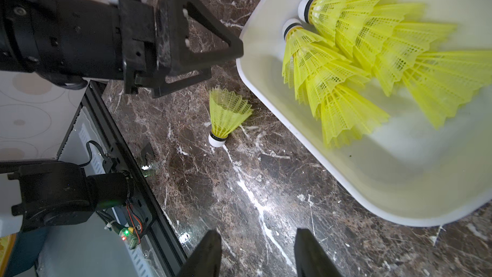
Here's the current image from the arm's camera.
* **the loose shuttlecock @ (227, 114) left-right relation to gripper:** left
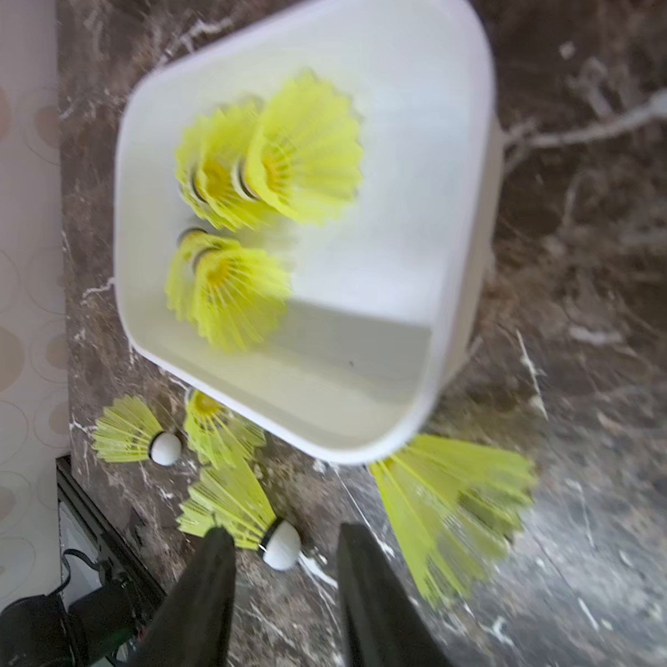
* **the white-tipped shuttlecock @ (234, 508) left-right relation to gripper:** left
